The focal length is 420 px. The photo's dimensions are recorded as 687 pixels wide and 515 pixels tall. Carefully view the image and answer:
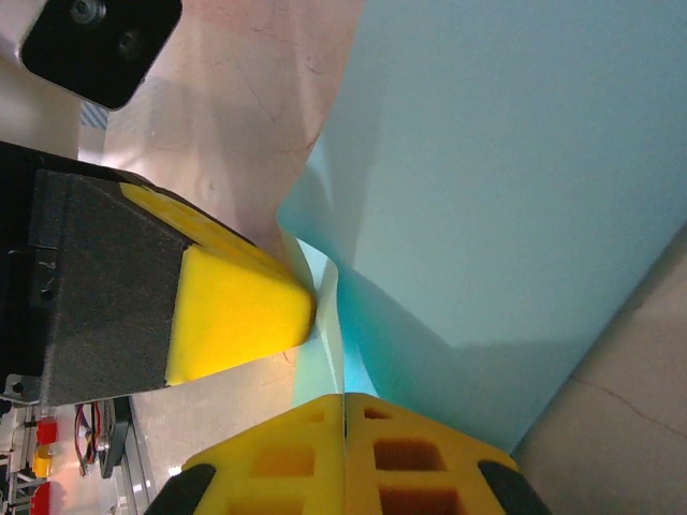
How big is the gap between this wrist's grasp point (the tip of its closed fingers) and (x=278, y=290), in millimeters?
37

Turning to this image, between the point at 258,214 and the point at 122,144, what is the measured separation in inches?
12.30

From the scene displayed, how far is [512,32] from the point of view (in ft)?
0.260

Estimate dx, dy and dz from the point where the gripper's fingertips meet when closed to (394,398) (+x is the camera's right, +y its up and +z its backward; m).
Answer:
(0.011, 0.003, -0.003)

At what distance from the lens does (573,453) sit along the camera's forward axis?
0.066 metres

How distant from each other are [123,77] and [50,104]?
25 mm

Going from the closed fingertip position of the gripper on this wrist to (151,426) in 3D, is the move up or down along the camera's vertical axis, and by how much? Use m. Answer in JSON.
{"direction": "down", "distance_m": 0.067}

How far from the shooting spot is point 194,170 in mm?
222

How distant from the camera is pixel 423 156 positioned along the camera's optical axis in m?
0.095

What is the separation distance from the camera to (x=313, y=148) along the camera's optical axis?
0.432 ft

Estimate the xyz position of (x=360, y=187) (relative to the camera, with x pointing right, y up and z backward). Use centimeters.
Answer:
(0.6, 1.9, -11.2)

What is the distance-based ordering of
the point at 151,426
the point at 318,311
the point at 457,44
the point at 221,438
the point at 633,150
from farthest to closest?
the point at 151,426 > the point at 221,438 > the point at 318,311 > the point at 457,44 > the point at 633,150

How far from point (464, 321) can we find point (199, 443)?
15.7cm

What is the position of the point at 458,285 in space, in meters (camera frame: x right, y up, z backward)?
(0.024, -0.005, -0.085)

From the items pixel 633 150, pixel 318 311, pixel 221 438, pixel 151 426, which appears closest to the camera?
pixel 633 150

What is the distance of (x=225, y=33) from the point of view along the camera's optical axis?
0.201 m

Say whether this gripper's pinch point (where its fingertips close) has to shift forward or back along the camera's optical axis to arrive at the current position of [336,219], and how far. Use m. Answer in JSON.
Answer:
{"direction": "forward", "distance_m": 0.027}

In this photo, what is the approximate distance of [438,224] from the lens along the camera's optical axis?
0.090m

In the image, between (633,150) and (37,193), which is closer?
(633,150)

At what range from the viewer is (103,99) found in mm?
130

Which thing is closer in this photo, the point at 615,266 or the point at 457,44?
the point at 615,266

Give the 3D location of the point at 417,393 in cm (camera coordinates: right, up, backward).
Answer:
(1.7, -2.9, -9.2)

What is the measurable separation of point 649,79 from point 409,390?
7.1 centimetres

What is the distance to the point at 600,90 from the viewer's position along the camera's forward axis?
0.066 metres

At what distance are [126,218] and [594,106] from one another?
96mm

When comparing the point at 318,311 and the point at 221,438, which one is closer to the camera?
the point at 318,311

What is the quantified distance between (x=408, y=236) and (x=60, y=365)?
0.290 ft
